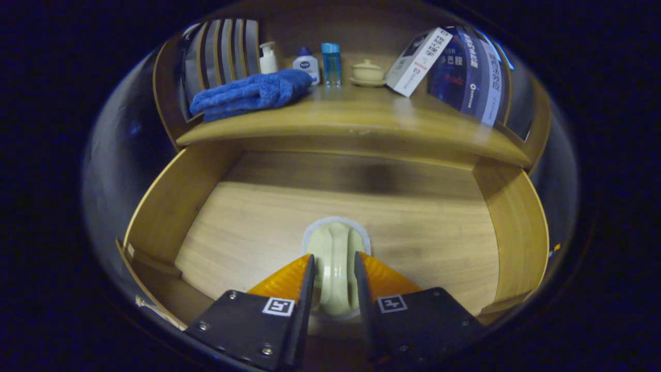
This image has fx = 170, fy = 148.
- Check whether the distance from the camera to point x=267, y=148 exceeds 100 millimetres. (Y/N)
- Y.
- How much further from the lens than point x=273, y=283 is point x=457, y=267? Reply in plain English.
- About 61 millimetres further away.
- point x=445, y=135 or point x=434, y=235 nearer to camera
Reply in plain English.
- Going with point x=445, y=135.
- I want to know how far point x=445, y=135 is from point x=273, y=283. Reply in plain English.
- That's roughly 202 millimetres.
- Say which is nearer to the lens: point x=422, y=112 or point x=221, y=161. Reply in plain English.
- point x=422, y=112
